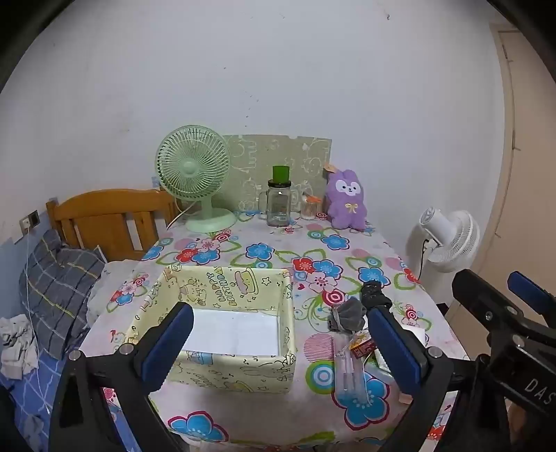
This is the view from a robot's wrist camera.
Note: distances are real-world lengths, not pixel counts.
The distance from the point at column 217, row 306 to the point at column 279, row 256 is 22.7 centimeters.
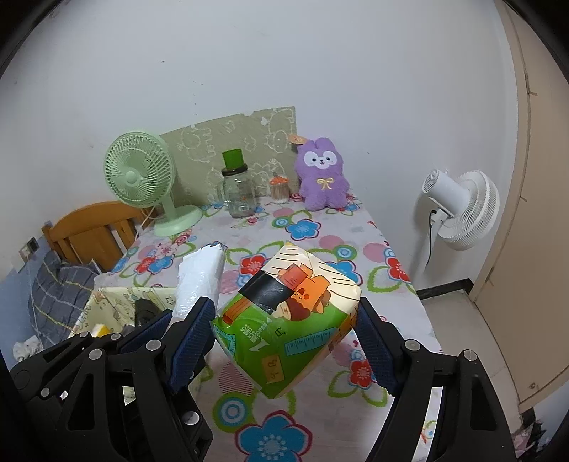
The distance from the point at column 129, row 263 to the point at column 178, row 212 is 24.2 centimeters.
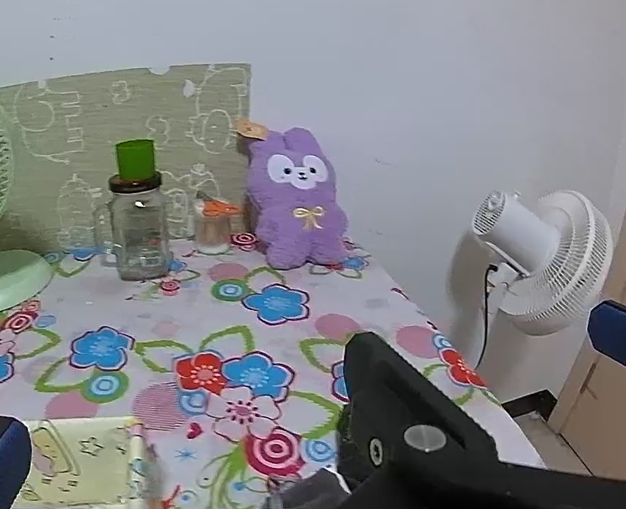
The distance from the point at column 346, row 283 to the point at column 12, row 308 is 45.5 centimeters.
